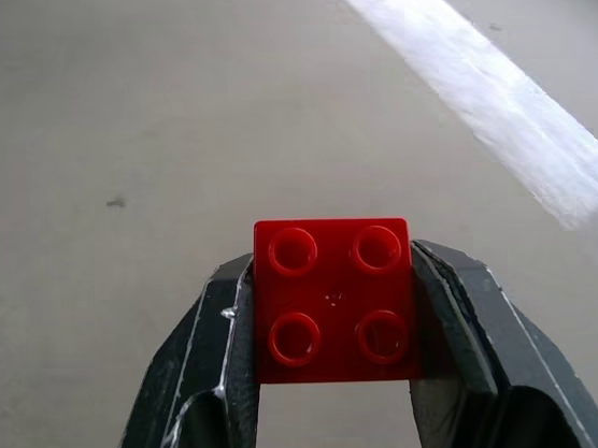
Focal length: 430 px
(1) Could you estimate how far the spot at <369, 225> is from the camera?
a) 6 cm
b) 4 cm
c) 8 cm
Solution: c)
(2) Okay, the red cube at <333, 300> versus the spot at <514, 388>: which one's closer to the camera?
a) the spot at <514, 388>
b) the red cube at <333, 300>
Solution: a)
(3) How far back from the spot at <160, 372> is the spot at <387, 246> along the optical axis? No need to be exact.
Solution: 2 cm
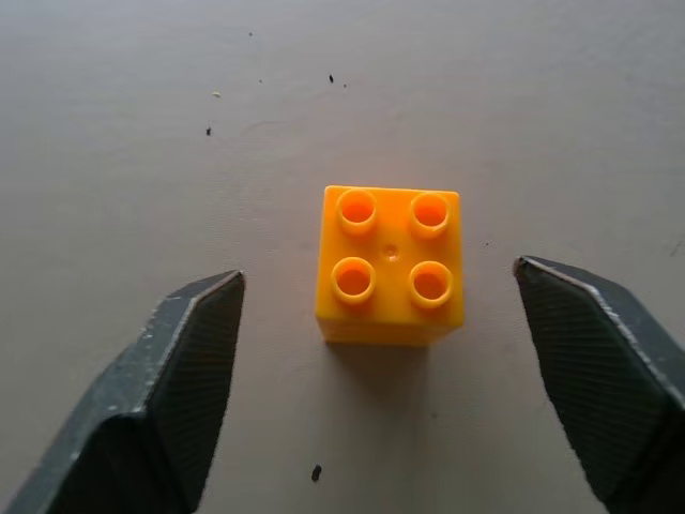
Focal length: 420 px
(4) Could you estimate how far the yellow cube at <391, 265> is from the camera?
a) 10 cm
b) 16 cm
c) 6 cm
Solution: a)
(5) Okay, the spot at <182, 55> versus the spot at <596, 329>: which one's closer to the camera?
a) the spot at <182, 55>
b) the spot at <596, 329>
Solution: b)
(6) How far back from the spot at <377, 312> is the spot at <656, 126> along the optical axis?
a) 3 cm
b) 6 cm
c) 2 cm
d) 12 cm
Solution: b)
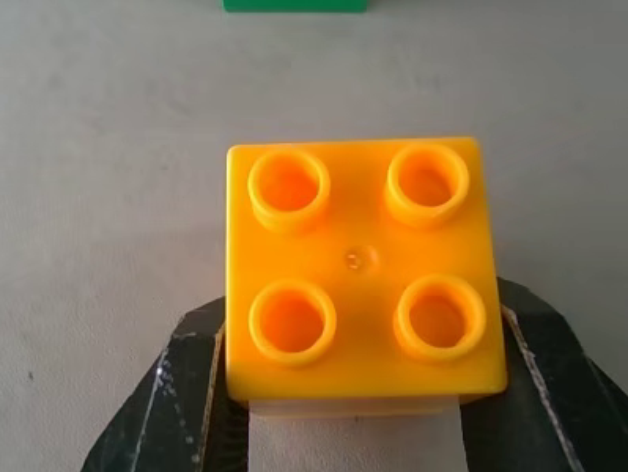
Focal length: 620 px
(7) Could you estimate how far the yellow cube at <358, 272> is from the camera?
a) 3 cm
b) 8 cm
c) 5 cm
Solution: b)
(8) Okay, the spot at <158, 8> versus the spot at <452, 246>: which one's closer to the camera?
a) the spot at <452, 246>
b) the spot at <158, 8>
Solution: a)
